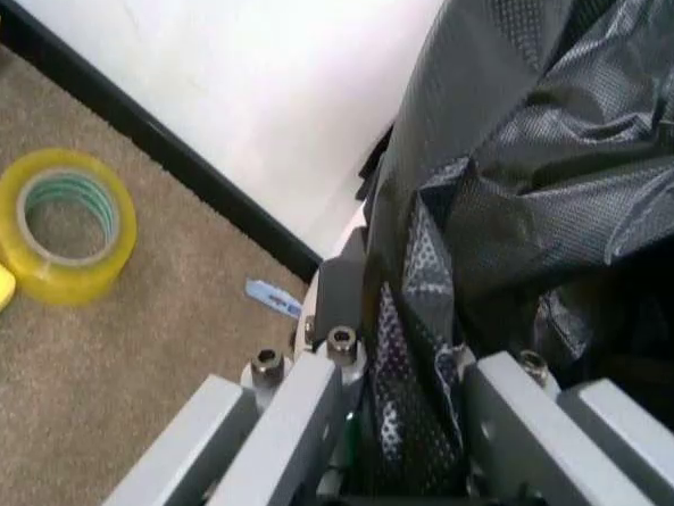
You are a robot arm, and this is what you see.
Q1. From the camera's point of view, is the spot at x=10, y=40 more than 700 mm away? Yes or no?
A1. No

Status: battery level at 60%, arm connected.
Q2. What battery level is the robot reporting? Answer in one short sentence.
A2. The battery level is 60%.

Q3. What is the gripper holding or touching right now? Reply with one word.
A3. Bag

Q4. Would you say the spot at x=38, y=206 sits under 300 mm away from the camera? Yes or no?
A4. No

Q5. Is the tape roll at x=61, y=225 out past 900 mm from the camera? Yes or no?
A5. No

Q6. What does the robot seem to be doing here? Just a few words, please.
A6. Handling a black plastic bag

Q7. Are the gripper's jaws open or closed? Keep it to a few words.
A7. Open, with a gap between

